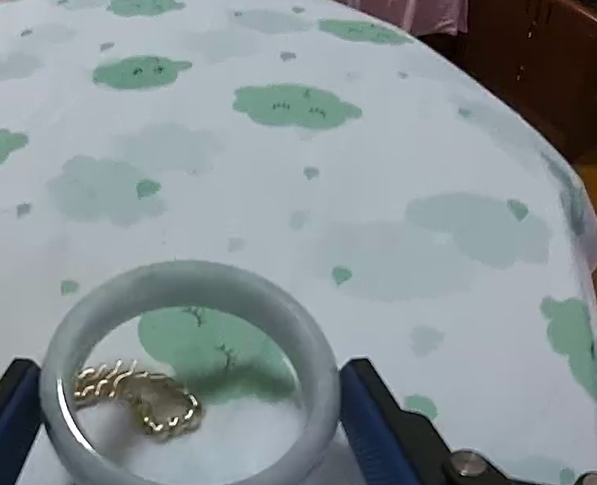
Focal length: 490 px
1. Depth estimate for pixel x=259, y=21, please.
Its depth is about 34.4 centimetres.
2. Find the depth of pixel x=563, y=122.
It's roughly 127.7 centimetres from the lens.
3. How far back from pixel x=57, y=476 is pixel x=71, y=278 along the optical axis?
About 5.5 centimetres further away.
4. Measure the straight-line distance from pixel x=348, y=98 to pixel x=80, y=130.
Best guess: 15.1 centimetres.
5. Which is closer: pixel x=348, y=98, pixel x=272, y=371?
I'd say pixel x=272, y=371.
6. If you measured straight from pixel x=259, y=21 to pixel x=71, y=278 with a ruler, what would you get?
25.7 centimetres
